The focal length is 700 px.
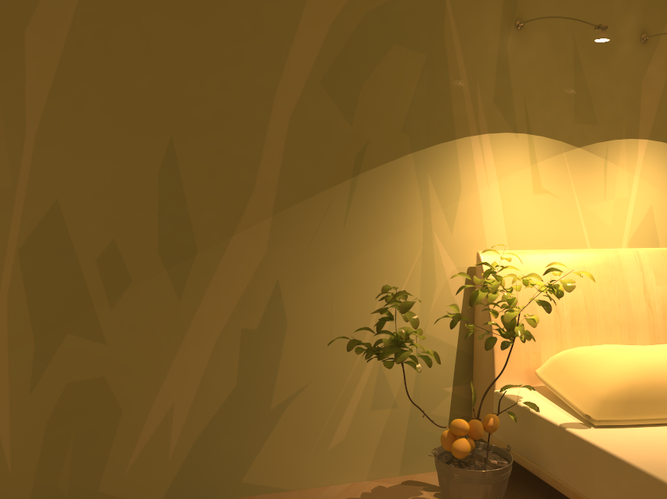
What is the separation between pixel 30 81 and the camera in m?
2.23

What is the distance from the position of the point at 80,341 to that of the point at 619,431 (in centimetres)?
176

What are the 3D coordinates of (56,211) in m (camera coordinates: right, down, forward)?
(-0.90, -0.12, 2.29)

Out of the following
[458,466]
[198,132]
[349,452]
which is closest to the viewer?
[458,466]

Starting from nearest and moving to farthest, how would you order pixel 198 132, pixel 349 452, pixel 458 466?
pixel 458 466 < pixel 198 132 < pixel 349 452

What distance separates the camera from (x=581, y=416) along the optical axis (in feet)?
7.35

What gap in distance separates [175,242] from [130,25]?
729 millimetres

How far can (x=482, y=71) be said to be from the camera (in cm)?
271

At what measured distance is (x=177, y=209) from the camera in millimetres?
2405

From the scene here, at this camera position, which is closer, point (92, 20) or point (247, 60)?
point (92, 20)

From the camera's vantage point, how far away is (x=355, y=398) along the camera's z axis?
8.73 ft

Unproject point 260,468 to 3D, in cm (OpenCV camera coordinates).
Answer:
(-27, 80, 257)

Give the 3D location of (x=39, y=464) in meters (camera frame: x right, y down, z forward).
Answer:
(-0.97, 0.71, 2.34)

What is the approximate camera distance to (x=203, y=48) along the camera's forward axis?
93.9 inches

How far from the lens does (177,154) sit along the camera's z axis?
2.39 metres

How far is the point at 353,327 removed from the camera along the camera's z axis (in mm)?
2634

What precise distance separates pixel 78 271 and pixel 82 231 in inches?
5.3

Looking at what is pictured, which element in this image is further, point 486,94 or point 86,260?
point 486,94

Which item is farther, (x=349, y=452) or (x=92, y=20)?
(x=349, y=452)

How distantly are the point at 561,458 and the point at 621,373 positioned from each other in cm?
36

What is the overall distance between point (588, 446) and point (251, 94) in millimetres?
1591

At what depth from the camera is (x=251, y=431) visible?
2549mm

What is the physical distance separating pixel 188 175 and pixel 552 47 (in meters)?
1.55
